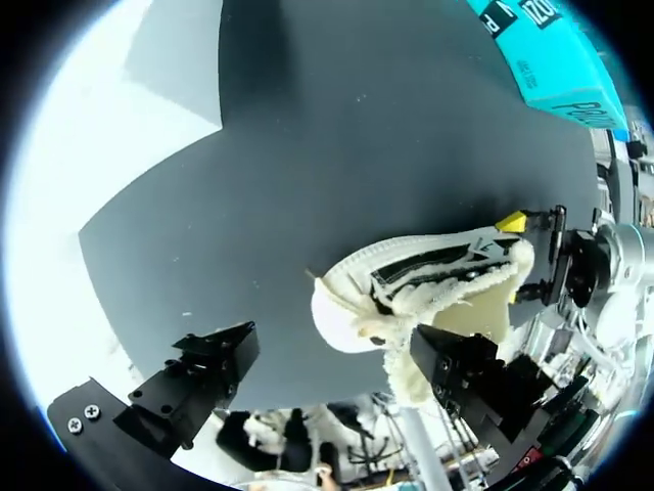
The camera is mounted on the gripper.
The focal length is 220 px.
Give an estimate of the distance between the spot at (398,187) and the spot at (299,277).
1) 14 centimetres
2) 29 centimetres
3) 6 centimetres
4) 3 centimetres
1
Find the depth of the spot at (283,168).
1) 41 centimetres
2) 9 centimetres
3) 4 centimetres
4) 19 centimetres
4
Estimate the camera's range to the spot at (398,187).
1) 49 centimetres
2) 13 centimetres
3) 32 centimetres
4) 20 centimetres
4
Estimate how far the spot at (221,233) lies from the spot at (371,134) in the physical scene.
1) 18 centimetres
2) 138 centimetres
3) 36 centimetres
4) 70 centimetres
1
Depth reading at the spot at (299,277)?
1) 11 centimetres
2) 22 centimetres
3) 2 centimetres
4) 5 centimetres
2
